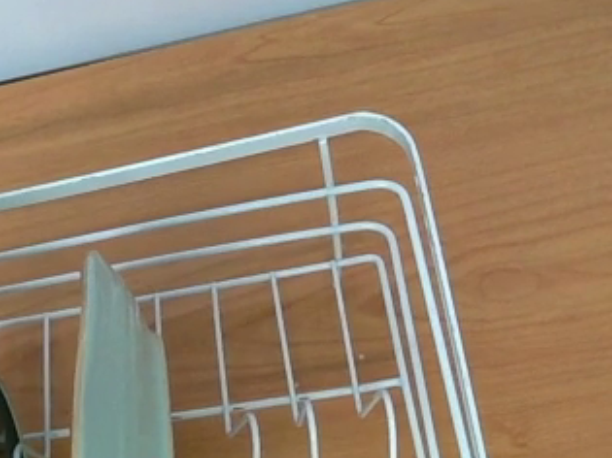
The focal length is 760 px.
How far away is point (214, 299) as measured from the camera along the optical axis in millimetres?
388

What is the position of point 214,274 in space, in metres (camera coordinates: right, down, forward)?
(-0.049, 0.024, 0.399)

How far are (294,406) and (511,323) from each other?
109 mm

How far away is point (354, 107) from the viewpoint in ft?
1.44

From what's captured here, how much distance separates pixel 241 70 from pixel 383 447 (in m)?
0.24

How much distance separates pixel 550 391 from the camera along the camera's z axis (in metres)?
0.35

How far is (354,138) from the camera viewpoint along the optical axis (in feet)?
1.41

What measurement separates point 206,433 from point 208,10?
0.26 metres

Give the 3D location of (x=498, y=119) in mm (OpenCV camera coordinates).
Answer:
(101, -58, 422)

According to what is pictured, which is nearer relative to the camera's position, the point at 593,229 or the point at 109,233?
the point at 593,229

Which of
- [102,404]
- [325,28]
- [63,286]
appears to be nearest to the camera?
[102,404]

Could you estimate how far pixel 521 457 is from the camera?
342 millimetres

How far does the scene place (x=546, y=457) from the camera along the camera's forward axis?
341 mm

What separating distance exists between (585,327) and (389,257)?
0.10m

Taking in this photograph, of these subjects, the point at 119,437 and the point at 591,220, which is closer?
the point at 119,437

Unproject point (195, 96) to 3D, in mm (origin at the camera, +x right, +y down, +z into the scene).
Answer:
(-67, -79, 456)

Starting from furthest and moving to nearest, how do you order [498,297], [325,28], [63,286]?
[325,28]
[63,286]
[498,297]

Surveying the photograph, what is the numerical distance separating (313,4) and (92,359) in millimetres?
338

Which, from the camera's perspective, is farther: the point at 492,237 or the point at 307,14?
the point at 307,14

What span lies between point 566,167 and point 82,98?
0.28 m

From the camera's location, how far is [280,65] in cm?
45.8

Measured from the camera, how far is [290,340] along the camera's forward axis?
14.81 inches

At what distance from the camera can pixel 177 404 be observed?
0.37m
